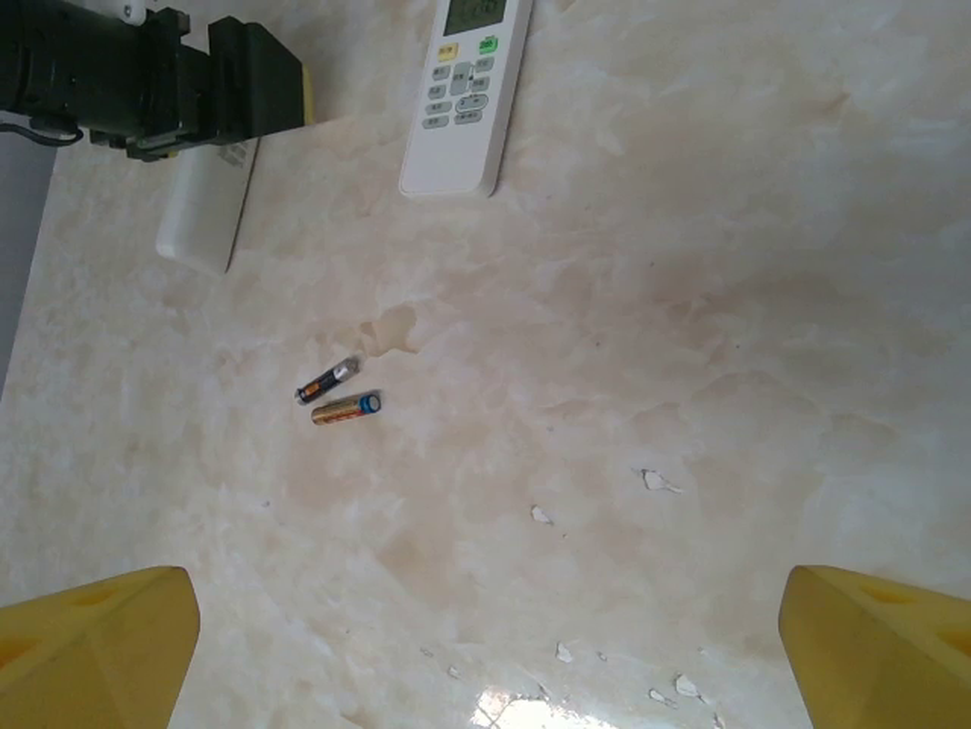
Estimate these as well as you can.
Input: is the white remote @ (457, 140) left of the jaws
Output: Yep
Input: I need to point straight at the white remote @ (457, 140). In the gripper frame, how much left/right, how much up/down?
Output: 14mm left, 47mm up
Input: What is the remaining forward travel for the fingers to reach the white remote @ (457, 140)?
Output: About 247mm
